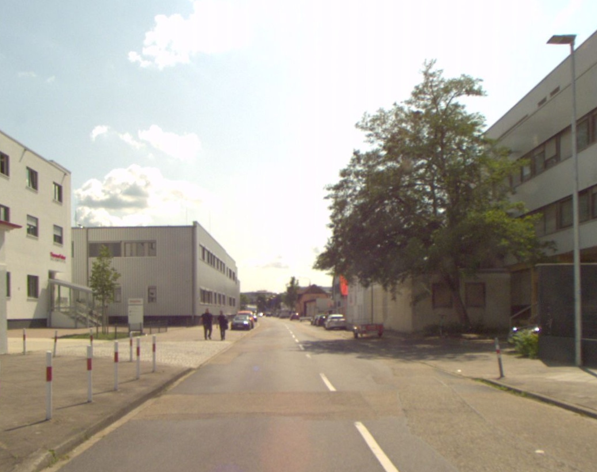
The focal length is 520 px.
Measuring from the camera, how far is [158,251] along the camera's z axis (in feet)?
179

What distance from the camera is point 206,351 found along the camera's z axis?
22406mm

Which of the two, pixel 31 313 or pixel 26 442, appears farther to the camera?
pixel 31 313

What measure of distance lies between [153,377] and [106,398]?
3.10m

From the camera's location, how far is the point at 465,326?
1192 inches

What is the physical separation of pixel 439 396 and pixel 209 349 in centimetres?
1535

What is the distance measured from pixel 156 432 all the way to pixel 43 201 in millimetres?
38902

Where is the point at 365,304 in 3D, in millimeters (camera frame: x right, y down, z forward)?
(6310, 6763, 50300)

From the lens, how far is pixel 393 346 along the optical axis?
79.3 ft

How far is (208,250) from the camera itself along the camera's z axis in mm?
62388

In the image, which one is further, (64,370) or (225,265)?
(225,265)

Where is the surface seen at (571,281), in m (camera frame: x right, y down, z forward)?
(8.06, 1.44, 15.98)

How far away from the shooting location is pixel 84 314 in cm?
4411

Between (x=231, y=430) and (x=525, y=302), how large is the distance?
2742cm

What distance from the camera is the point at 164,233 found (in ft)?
180

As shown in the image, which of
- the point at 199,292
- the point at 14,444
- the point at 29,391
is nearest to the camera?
the point at 14,444

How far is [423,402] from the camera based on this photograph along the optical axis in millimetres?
9433

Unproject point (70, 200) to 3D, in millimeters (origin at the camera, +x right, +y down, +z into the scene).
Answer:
(-21273, -3053, 48672)

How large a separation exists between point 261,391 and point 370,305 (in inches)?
1543

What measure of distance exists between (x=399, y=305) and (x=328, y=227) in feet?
26.9

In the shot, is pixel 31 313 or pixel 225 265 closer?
pixel 31 313

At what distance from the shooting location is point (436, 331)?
1182 inches

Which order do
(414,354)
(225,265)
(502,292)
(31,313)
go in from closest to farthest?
(414,354), (502,292), (31,313), (225,265)
